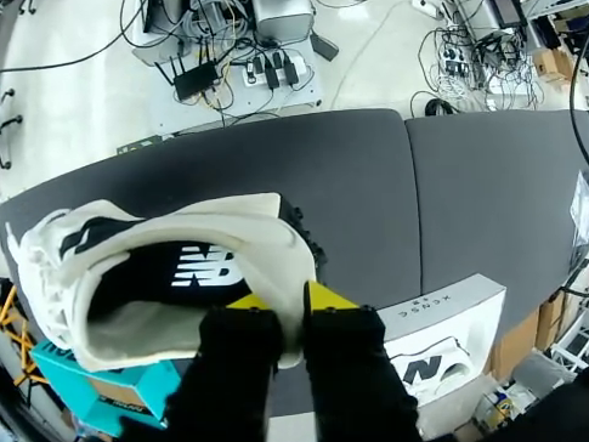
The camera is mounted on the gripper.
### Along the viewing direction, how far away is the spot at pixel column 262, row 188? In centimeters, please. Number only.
43.0

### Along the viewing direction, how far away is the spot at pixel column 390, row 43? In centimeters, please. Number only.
108.3

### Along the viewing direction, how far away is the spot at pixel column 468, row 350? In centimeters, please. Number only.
52.5

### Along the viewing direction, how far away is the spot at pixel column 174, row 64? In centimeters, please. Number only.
90.6

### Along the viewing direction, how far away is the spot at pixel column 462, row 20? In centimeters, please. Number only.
101.1

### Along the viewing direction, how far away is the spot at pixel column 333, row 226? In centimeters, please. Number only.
45.0

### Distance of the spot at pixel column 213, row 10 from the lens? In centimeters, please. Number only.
75.2

